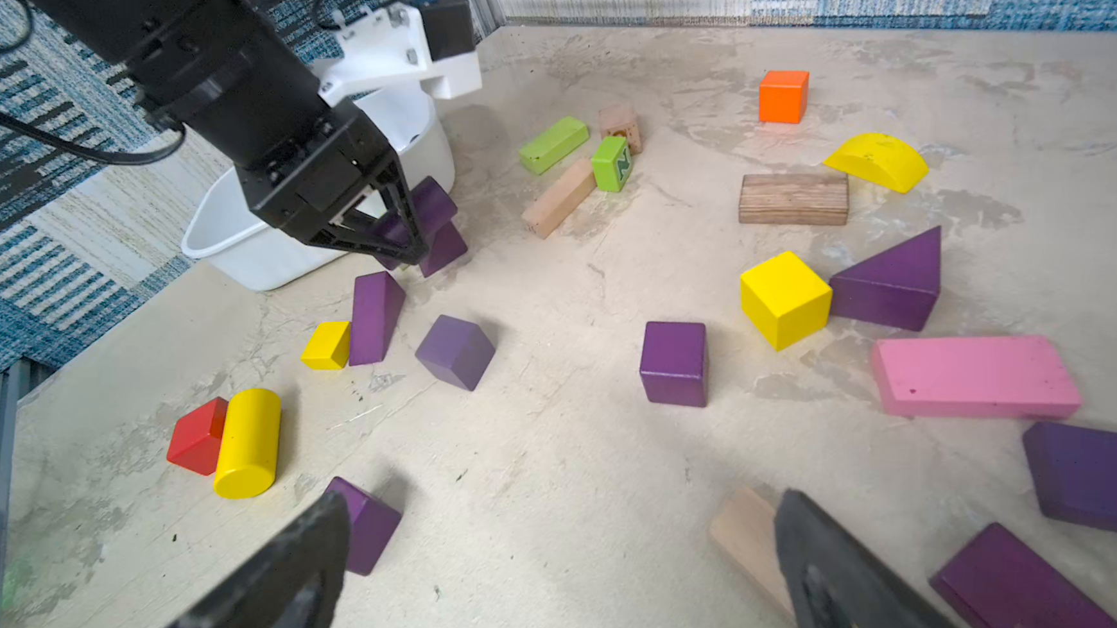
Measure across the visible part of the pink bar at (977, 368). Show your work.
Physical size ≈ 3.2 cm
Edge pixels: (977, 337), (977, 417)
Apparent size = 417 - 337 = 80 px
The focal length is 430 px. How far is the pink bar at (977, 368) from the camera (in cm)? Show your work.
Depth = focal length · physical size / apparent size = 430 · 3.2 / 80 = 17.2 cm
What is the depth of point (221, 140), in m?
0.20
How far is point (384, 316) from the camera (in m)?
0.32
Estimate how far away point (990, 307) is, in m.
0.21
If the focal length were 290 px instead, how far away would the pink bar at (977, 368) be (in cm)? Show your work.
Depth = focal length · physical size / apparent size = 290 · 3.2 / 80 = 11.6 cm
